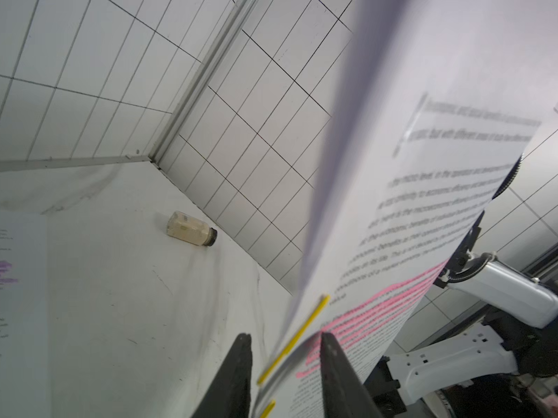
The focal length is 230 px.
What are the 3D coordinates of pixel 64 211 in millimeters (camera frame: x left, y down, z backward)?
(359, 4, -395)

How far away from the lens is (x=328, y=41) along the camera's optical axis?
574mm

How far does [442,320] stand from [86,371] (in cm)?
81.6

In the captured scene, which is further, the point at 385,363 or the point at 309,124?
the point at 309,124

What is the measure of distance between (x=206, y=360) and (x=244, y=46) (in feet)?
2.204

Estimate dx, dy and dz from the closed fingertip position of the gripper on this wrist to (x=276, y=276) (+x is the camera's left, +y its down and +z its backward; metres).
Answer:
(0.006, 0.146, -0.639)

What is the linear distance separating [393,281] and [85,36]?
52.8 cm

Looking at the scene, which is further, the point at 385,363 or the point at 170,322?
the point at 385,363

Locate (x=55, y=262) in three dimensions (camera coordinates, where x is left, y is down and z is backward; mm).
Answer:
(315, 71, -333)

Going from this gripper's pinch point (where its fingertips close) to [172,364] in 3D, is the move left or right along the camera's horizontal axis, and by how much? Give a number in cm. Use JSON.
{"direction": "left", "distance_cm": 15.5}

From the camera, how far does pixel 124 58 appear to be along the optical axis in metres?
0.448

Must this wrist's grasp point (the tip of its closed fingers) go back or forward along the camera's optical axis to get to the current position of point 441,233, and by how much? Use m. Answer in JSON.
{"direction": "forward", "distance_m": 0.019}

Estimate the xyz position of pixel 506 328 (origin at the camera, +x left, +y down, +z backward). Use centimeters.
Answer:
(-37.9, 18.7, -38.6)

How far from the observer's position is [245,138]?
66.9 cm

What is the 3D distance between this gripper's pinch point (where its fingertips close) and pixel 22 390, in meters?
0.313

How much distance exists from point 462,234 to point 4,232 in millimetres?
507

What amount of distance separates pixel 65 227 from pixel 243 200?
412 millimetres

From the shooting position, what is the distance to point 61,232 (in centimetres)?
36.8

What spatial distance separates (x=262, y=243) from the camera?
0.727 metres

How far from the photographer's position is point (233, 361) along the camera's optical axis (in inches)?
3.00

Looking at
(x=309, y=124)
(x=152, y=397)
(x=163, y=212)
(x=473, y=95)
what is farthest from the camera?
(x=309, y=124)

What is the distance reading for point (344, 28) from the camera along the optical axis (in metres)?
0.561

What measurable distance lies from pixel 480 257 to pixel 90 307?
21.64 inches

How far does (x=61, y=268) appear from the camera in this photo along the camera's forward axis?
33.2cm

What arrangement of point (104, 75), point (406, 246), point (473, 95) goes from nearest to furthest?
point (473, 95)
point (406, 246)
point (104, 75)

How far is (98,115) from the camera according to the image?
485 millimetres
